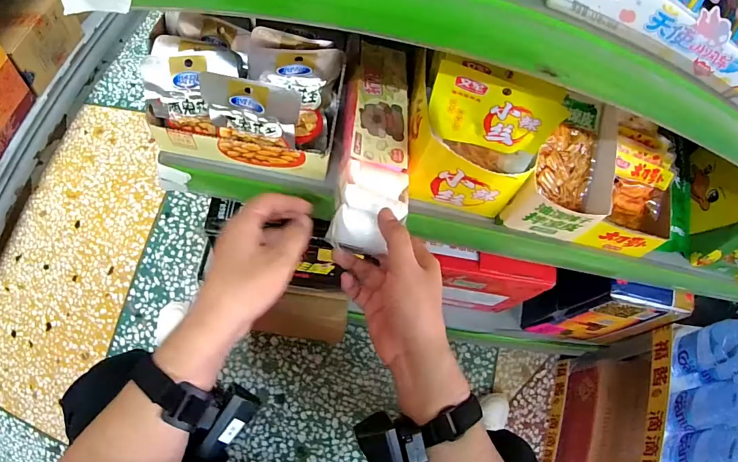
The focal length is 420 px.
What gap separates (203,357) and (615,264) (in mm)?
513

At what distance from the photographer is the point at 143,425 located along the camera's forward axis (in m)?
0.25

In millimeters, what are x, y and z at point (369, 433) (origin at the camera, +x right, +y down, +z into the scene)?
(7, 152, 294)

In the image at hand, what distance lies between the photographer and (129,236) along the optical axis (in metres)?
0.83

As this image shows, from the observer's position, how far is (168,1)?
0.690 feet

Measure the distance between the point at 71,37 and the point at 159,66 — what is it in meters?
0.77

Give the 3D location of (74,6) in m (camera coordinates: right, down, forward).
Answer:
(-0.185, -0.148, 0.196)

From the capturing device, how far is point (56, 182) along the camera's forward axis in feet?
2.70

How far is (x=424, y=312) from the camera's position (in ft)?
1.07

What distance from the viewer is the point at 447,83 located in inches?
12.25

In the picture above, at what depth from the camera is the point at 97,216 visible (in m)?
0.83

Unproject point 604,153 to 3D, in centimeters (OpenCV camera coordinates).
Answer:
(27.2, -7.8, 41.8)

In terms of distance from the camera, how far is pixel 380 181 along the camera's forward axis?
0.39m

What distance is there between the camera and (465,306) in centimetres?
70.5

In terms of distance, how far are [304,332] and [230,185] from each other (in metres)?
0.47

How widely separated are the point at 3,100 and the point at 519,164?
98.1 centimetres
